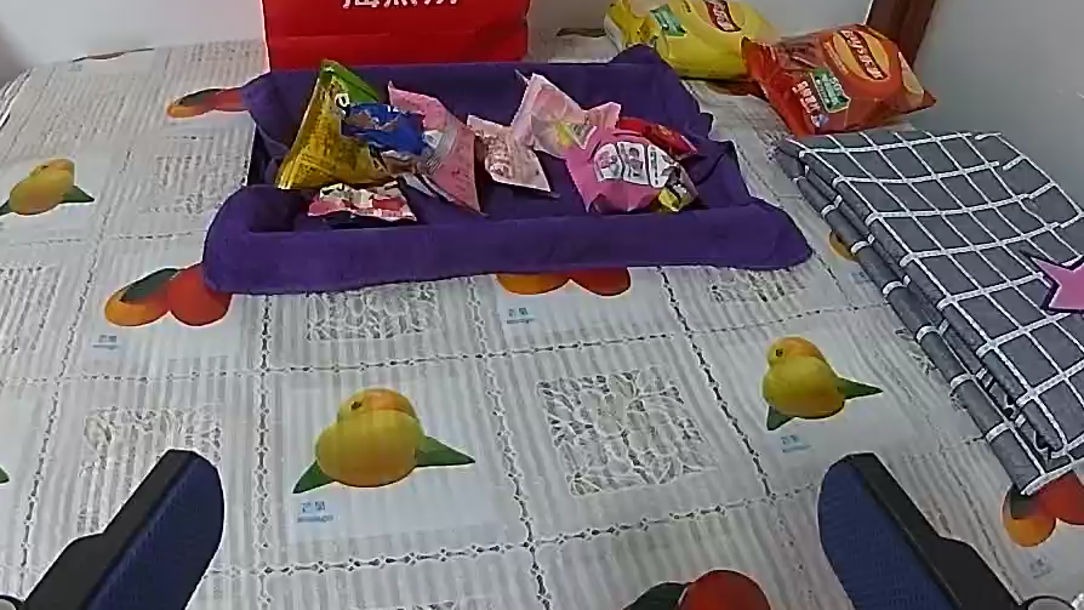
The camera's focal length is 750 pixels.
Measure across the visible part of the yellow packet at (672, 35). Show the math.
Physical span: about 13.5 cm
Opposite edges: (607, 30), (745, 41)
Span in pixels = sqrt((745 - 607)^2 + (41 - 30)^2) = 138 px
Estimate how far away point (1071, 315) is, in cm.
42.7
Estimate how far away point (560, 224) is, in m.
0.445
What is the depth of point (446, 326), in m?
0.424
